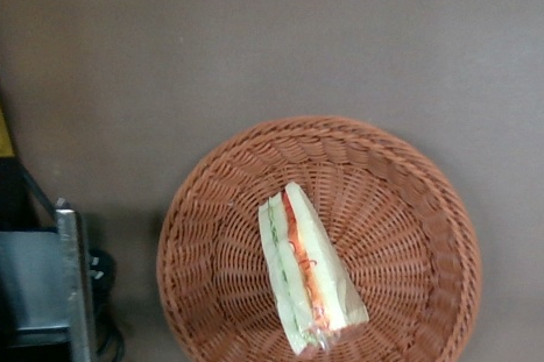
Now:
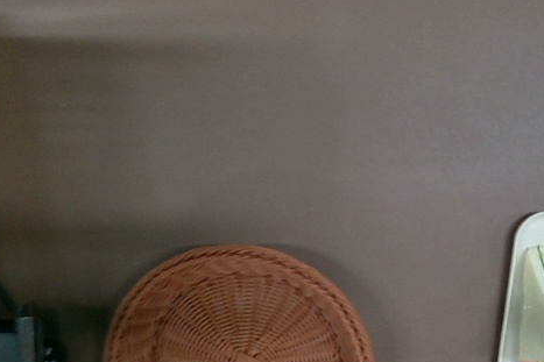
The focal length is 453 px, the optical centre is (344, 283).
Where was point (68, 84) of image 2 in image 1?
out of view
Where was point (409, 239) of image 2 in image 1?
[521, 115]
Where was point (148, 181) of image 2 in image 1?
[201, 49]
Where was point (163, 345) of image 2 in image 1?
[223, 253]
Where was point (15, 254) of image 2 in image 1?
[52, 147]
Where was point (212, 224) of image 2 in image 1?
[278, 102]
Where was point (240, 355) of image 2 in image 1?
hidden
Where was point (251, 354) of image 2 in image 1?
hidden
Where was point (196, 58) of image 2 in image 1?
out of view
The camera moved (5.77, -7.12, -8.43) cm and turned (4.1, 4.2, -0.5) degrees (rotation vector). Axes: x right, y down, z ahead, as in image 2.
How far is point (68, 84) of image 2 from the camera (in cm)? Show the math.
Match in image 1: out of view, so can't triangulate
Estimated depth ≈ 47.0 cm
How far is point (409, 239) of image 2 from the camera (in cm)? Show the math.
Match in image 1: (521, 115)
Lens distortion: small
With the camera's turn undone = (521, 115) rotated by (-4.1, -4.2, 0.5) degrees = (481, 156)
Parallax in y = 156 - 239 = -83 px
Pixels from centre = 156 - 283 = -127 px
Depth = (focal length * move down - pixels from centre * move ahead) / parallax = (453 * (-7.12) - (-127) * (-8.43)) / (-83) = (-3225.36 - 1070.61) / (-83) = -4295.97 / (-83) = 51.8 cm
